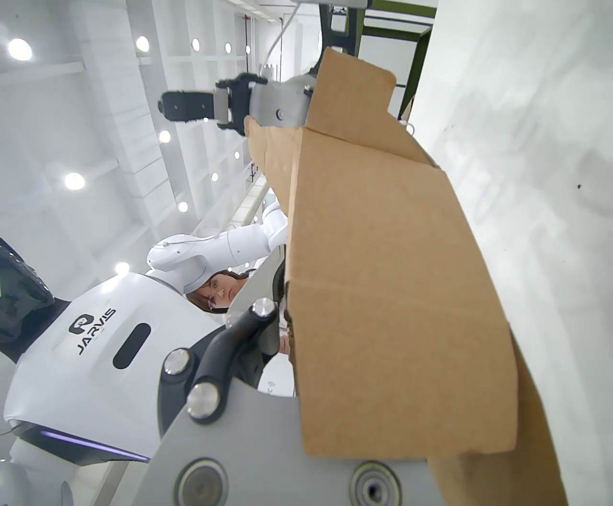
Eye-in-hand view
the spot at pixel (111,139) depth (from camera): 12.1 feet
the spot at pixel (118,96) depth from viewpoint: 11.6 feet
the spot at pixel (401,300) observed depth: 0.2 feet
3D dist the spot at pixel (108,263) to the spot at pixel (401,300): 16.3 feet
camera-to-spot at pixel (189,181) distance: 16.2 feet
